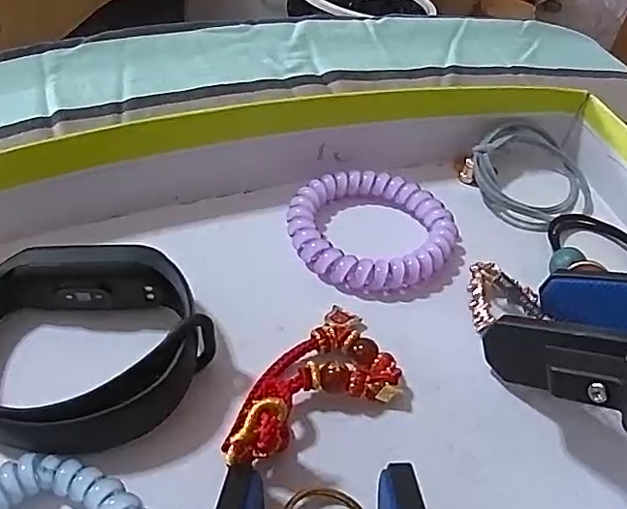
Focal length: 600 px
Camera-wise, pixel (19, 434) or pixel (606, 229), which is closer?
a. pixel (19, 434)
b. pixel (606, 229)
a
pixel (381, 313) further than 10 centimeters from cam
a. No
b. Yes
b
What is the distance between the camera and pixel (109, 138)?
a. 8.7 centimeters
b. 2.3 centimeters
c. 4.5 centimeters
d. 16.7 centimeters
d
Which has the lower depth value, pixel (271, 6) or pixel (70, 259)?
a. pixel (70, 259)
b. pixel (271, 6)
a
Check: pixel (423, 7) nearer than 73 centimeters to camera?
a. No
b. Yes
a
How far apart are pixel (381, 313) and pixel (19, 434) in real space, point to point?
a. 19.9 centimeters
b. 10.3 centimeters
b
